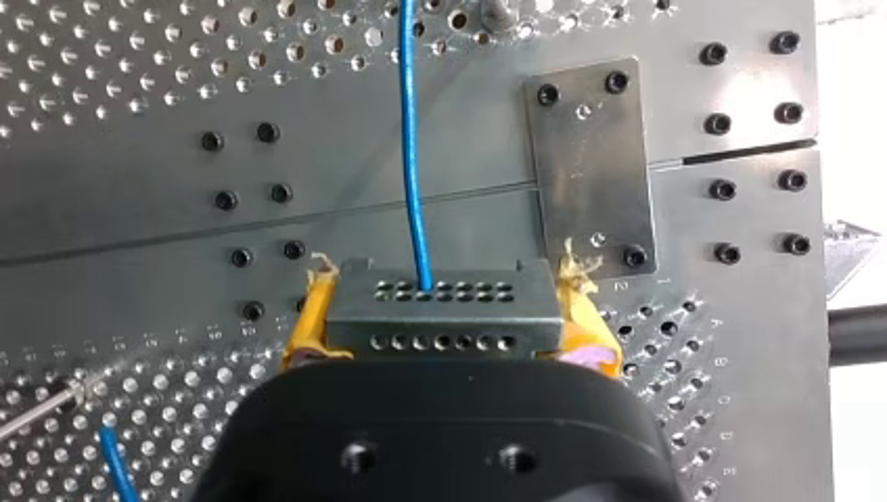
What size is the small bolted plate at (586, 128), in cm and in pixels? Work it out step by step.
Physical span: about 9.9 cm
Opposite edges: (580, 67), (599, 277)
Apparent span = sqrt((599 - 580)^2 + (277 - 67)^2) = 211 px
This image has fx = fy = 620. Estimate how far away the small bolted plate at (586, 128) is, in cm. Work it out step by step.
Depth = focal length * physical span / apparent span = 620 * 9.9 / 211 = 29.1 cm
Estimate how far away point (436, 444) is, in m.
0.075
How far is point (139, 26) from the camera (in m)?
0.316
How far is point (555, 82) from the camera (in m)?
0.288
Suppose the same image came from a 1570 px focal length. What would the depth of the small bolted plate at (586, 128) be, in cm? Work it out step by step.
Depth = focal length * physical span / apparent span = 1570 * 9.9 / 211 = 73.7 cm
